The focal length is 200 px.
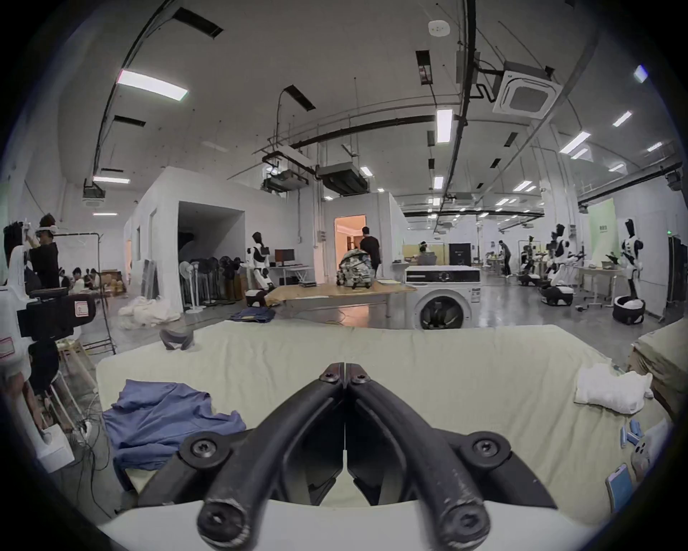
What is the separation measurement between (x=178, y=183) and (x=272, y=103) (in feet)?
9.707

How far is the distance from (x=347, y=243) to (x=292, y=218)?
197.4cm

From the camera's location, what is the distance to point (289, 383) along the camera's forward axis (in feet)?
1.857

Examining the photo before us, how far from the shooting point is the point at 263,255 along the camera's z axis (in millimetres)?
3915

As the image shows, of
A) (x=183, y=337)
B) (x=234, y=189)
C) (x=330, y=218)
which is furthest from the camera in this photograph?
(x=330, y=218)

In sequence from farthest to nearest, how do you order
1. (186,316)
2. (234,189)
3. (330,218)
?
(330,218) → (234,189) → (186,316)

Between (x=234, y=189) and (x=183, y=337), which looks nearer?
(x=183, y=337)

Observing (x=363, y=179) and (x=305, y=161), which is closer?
(x=305, y=161)

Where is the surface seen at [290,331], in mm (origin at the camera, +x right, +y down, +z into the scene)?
(-283, 293, 1021)

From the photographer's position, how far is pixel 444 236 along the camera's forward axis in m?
6.966

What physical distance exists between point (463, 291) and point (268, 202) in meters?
5.693

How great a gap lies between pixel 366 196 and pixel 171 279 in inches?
223.68

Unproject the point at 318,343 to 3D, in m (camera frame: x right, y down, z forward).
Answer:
(-0.116, 0.304, 0.878)

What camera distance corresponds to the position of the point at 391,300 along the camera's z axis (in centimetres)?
148.7

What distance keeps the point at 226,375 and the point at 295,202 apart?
648.9 cm

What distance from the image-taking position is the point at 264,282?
3928 mm

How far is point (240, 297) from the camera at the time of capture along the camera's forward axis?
15.461 feet

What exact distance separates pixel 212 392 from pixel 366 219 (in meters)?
6.167

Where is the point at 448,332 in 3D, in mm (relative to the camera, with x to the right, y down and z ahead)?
(516, 282, 900)

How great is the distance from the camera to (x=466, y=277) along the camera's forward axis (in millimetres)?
1281

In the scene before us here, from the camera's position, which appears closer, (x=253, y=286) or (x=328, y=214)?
(x=253, y=286)

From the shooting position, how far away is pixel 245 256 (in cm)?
481.1

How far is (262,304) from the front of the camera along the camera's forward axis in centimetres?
377.6
